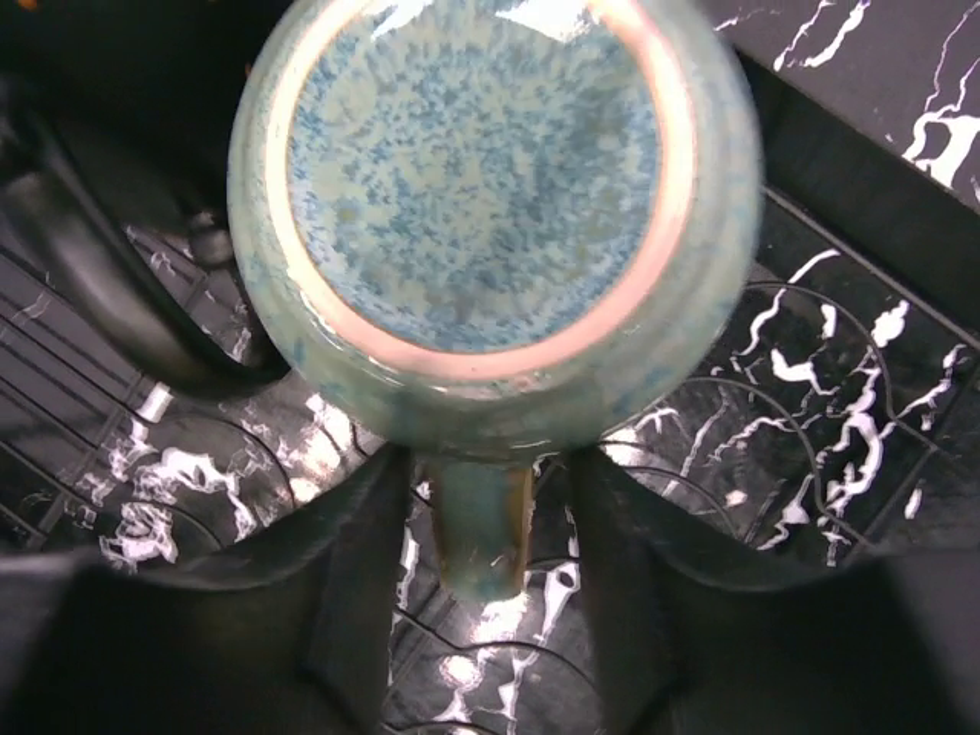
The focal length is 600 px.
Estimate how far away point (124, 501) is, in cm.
22.4
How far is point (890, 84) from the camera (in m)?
0.197
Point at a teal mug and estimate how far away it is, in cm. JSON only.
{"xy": [495, 198], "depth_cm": 8.4}
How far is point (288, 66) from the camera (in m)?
0.083
